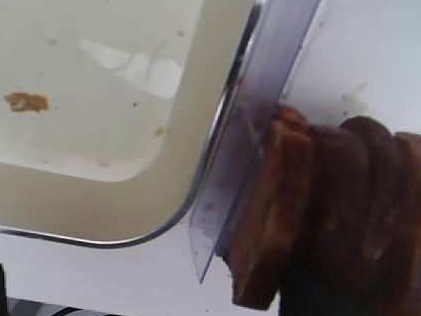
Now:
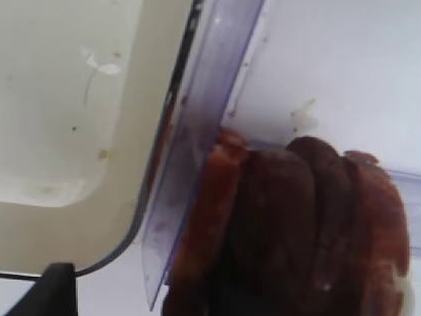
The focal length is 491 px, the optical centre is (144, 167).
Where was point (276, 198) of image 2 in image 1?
[331, 166]
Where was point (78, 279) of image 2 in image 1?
[124, 255]
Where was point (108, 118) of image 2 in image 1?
[166, 96]
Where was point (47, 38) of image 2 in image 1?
[117, 17]
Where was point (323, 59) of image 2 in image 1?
[377, 46]
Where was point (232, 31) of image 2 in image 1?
[290, 16]
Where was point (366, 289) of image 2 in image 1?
[417, 257]
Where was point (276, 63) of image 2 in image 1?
[330, 48]
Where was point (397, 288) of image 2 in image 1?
out of view
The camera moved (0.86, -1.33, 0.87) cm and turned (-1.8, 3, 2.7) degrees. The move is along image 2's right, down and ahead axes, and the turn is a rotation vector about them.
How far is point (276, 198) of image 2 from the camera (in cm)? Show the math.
Same point in image 1: (331, 166)
Lens distortion: small
Without the rotation = (331, 166) rotated by (1.8, -3, -2.7) degrees = (302, 143)
Shift in y = 143 − 198 = -55 px
Pixels from centre = 143 − 167 = -24 px
Depth = (focal length × move down − pixels from centre × move ahead) ÷ shift = (491 × (-1.33) − (-24) × 0.87) ÷ (-55) = (-653.03 − (-20.88)) ÷ (-55) = -632.15 ÷ (-55) = 11.5 cm
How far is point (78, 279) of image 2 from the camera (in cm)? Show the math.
Same point in image 1: (124, 255)
Lens distortion: small
Without the rotation = (124, 255) rotated by (1.8, -3, -2.7) degrees = (102, 241)
Shift in y = 241 − 279 = -38 px
Pixels from centre = 241 − 167 = 74 px
Depth = (focal length × move down − pixels from centre × move ahead) ÷ shift = (491 × (-1.33) − 74 × 0.87) ÷ (-38) = (-653.03 − 64.38) ÷ (-38) = -717.41 ÷ (-38) = 18.9 cm
